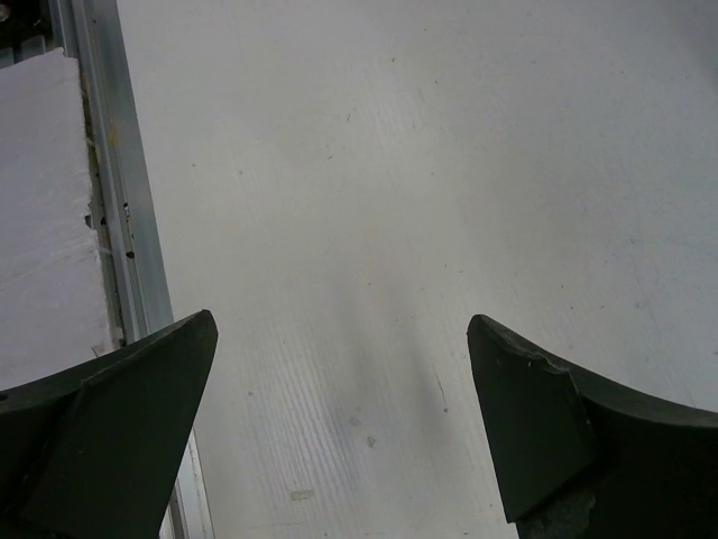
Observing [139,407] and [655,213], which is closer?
[139,407]

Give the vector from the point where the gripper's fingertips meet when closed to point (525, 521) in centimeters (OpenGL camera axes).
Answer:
(4.5, -4.0, 4.8)

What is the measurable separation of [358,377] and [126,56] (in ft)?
1.048

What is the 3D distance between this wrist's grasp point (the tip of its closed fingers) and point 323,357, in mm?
132

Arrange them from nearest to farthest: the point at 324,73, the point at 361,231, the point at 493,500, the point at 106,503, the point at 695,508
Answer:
the point at 695,508 → the point at 106,503 → the point at 493,500 → the point at 361,231 → the point at 324,73

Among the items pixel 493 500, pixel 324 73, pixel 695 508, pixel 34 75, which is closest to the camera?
pixel 695 508

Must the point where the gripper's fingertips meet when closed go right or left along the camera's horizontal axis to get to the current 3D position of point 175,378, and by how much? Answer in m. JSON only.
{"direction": "left", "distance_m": 0.044}

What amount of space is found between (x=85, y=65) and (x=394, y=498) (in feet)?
1.356

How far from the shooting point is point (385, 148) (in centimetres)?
30.6

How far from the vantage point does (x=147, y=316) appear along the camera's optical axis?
0.303m

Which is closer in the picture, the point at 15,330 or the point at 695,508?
the point at 695,508

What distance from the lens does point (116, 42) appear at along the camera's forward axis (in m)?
0.369

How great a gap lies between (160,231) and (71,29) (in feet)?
0.726

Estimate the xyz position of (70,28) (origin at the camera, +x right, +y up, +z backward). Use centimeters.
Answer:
(-25.1, 21.4, -37.6)

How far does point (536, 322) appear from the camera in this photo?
26.5 cm

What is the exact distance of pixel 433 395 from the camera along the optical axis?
262 millimetres

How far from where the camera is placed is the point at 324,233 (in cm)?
29.6

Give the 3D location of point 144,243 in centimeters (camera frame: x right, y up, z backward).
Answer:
(-15.5, 2.4, -31.5)

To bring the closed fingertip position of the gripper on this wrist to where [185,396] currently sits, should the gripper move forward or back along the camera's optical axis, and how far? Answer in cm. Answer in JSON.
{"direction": "back", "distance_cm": 2.3}

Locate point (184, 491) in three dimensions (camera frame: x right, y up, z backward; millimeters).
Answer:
(-107, -132, -268)

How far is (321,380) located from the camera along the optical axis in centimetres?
27.3

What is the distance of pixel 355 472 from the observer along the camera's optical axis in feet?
0.844

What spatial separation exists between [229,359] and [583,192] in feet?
0.828

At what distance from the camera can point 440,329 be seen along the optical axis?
27.1 centimetres

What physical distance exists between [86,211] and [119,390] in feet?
0.931

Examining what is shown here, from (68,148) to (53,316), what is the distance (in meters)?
0.132
